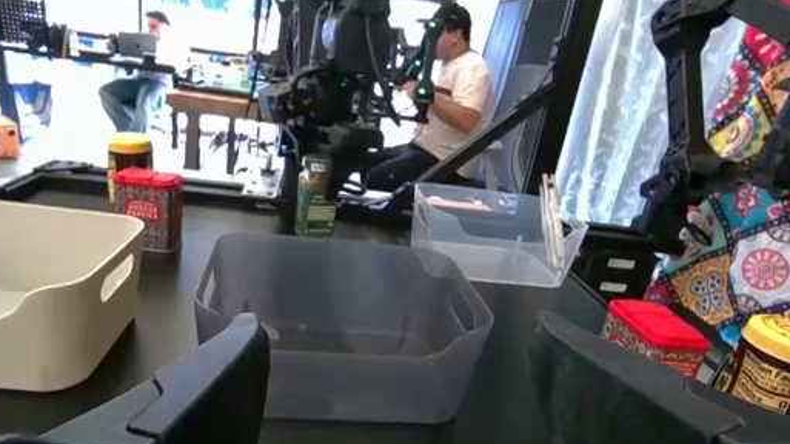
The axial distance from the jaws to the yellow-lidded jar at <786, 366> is 22.2 centimetres.
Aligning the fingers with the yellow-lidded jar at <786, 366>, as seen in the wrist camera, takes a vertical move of 15.0 centimetres down.
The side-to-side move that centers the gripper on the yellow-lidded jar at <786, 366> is 31.4 centimetres to the right.
